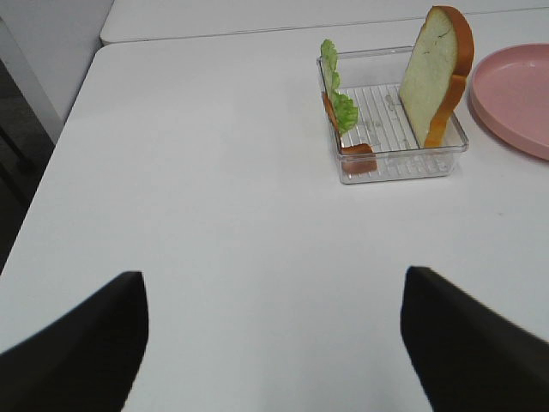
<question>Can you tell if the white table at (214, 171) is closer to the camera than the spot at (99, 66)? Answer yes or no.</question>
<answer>Yes.</answer>
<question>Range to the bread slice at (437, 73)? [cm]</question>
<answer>44.7 cm.</answer>
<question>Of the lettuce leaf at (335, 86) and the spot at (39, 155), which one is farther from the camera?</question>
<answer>The spot at (39, 155).</answer>
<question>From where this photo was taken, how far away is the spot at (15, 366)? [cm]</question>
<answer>7.3 cm.</answer>
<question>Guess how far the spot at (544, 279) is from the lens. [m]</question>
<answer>0.383 m.</answer>
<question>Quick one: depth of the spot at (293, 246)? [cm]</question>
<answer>42.0 cm.</answer>
